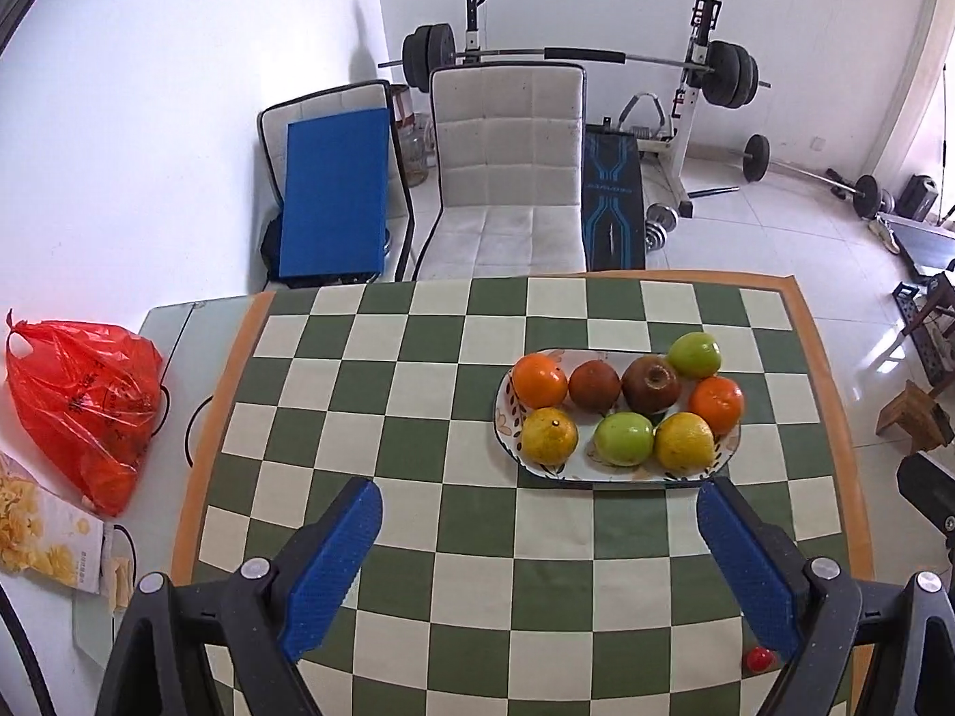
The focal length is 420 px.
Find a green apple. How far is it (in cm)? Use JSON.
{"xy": [622, 435], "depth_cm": 39.8}
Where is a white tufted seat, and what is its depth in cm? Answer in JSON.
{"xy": [508, 121], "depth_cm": 95.1}
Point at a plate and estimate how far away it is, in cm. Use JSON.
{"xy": [585, 466], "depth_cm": 42.4}
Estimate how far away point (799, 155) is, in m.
2.022
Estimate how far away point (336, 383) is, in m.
0.487
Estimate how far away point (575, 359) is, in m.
0.482
